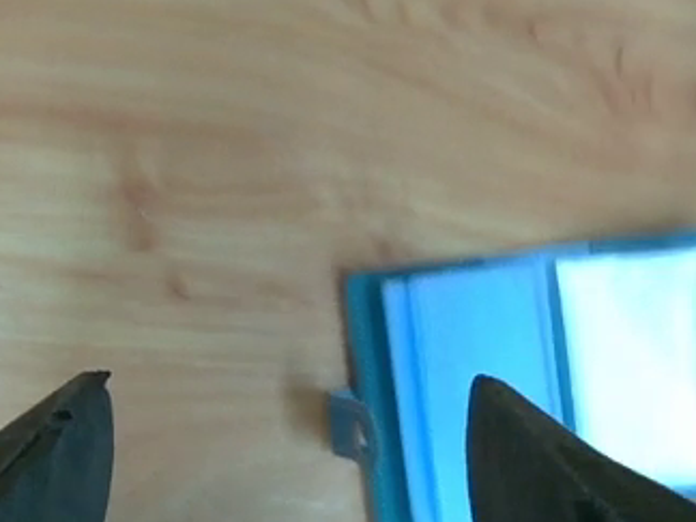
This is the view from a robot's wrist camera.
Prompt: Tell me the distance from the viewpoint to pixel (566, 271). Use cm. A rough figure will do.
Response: 35

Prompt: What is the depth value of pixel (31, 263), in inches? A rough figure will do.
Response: 12

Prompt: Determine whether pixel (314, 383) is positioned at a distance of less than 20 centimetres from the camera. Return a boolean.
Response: false

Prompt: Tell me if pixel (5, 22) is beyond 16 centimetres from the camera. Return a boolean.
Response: true

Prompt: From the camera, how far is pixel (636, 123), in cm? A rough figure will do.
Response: 39

